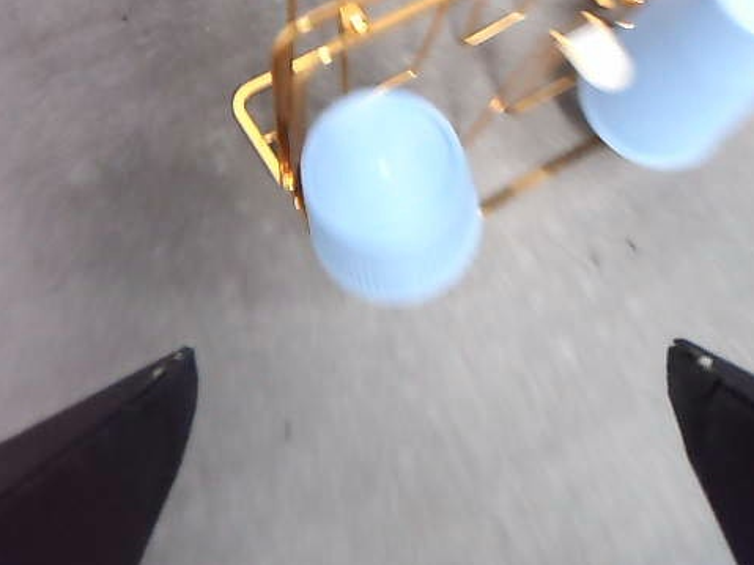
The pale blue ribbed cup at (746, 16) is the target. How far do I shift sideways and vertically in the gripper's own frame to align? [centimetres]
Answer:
Right: 12.4cm; up: 4.9cm.
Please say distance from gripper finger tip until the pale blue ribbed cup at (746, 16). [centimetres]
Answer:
Roughly 22.7cm.
